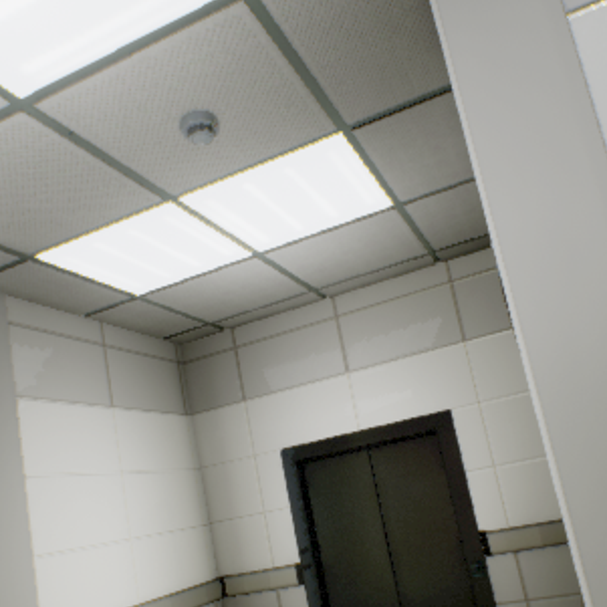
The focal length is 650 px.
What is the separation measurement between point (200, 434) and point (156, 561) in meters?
1.31

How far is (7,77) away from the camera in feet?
8.29

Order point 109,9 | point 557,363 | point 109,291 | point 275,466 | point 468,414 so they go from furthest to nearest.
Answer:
point 275,466
point 468,414
point 109,291
point 109,9
point 557,363

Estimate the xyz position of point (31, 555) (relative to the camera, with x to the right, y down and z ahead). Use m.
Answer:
(-1.62, 1.52, 3.74)

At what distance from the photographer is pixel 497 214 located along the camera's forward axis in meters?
1.60

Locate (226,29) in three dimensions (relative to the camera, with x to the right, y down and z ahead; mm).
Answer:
(-270, -968, 2497)

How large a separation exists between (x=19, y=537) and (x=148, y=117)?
2.52 meters

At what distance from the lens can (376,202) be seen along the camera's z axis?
13.3 feet

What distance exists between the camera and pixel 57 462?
13.8 ft

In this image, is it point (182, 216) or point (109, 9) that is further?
point (182, 216)

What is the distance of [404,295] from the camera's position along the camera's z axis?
5.35m

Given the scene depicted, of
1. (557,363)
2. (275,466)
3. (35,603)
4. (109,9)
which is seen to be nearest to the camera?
(557,363)

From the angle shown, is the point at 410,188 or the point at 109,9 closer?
the point at 109,9

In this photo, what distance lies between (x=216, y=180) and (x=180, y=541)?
3.11 meters

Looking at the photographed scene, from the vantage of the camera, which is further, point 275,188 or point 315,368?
point 315,368

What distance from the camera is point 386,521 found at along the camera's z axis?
5.08 m

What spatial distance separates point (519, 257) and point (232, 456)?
14.7 ft

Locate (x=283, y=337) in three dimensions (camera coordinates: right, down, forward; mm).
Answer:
(-167, 333, 5701)

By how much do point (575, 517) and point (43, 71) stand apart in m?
2.34

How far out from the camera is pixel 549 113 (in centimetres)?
160

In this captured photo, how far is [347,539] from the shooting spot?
5168 mm

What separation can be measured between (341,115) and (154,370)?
10.5 feet

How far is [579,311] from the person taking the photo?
147 cm
